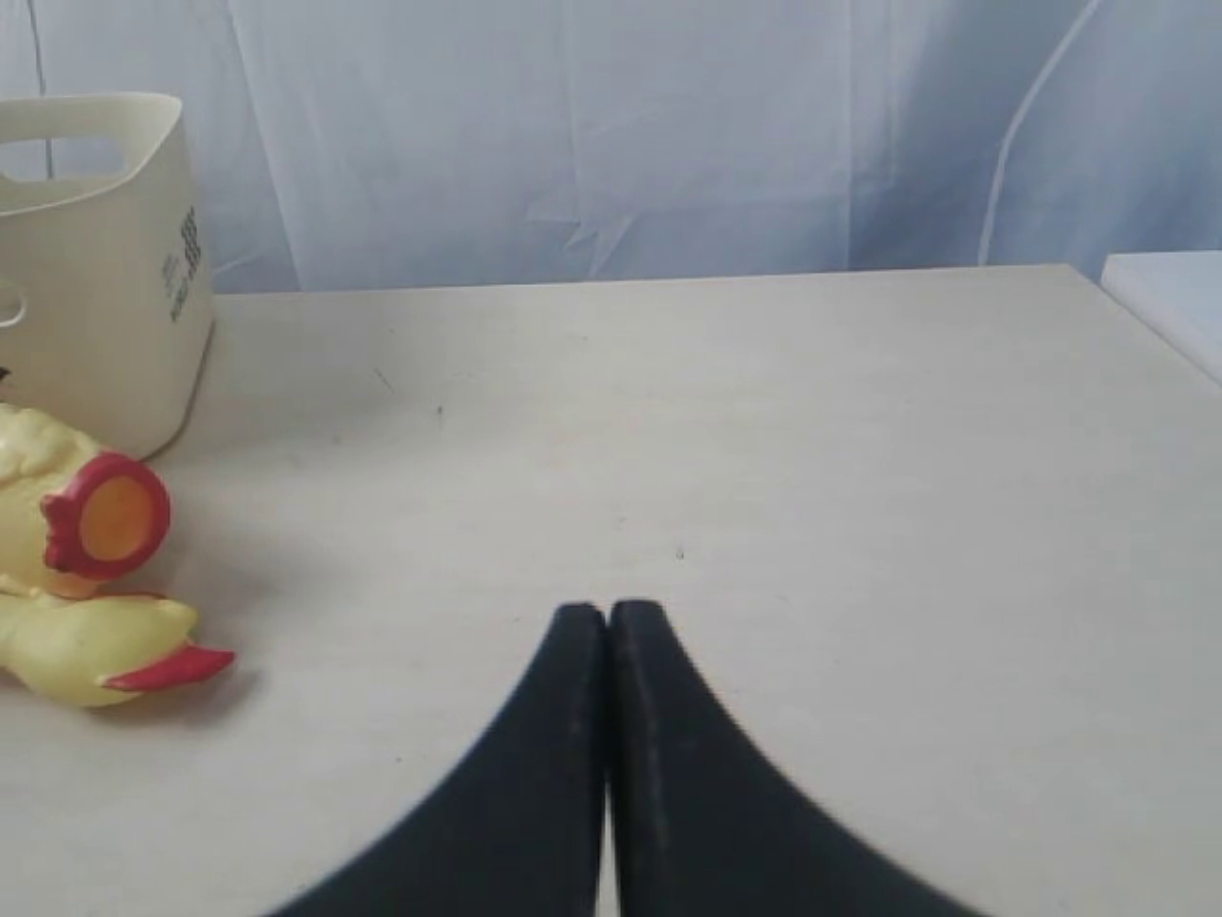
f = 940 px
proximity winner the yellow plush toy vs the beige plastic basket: yellow plush toy
